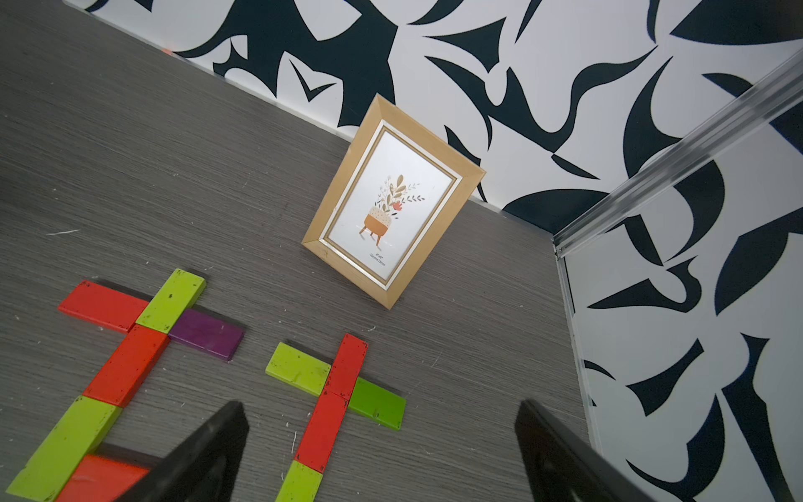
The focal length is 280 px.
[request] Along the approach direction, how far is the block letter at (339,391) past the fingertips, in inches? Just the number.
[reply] 5.3
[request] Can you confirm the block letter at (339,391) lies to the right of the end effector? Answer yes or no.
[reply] No
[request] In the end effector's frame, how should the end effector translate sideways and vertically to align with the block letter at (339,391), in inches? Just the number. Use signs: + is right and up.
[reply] -2.0, -6.2
